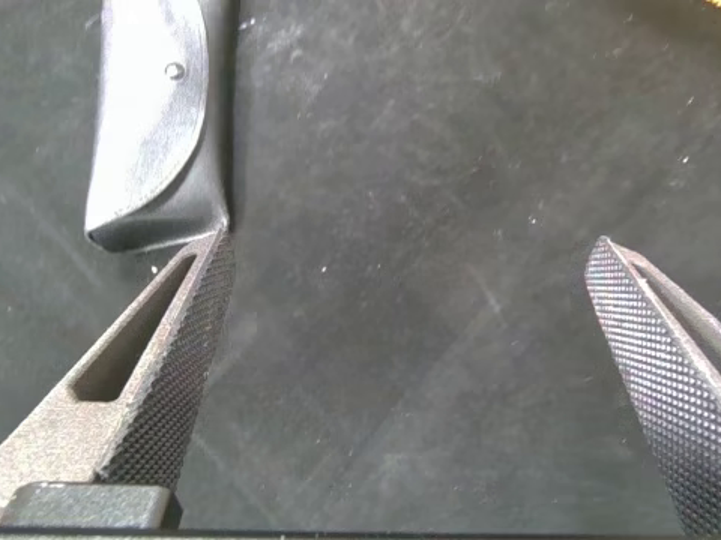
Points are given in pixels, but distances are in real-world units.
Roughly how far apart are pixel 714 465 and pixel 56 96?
37.0 centimetres

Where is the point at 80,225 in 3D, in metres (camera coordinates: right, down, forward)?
(-0.165, -0.026, 0.290)

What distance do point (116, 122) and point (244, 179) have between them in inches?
2.75

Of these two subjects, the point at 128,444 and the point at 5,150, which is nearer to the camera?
the point at 128,444

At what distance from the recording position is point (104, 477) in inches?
2.76

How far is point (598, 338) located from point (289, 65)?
0.715ft

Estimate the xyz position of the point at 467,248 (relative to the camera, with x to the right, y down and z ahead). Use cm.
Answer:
(5.3, -1.1, 24.0)

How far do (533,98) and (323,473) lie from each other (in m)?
0.21

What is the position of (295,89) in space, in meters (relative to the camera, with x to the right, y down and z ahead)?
(-0.036, -0.101, 0.274)

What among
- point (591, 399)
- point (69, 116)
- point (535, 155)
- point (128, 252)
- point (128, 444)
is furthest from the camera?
point (69, 116)

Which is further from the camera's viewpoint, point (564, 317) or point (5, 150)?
point (5, 150)

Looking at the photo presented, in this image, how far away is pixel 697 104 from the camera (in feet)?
0.75

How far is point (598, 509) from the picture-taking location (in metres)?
0.21

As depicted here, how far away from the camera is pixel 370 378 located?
239mm

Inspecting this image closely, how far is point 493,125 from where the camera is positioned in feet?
0.81

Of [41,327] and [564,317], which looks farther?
[41,327]

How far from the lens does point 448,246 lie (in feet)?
0.80

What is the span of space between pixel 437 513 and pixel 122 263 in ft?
0.70

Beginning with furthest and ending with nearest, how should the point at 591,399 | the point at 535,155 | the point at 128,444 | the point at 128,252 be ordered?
1. the point at 128,252
2. the point at 535,155
3. the point at 591,399
4. the point at 128,444

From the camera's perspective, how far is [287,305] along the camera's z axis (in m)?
0.26

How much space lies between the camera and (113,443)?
0.241 feet

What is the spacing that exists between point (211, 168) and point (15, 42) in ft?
0.62

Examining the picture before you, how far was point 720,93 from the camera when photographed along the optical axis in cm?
22.7
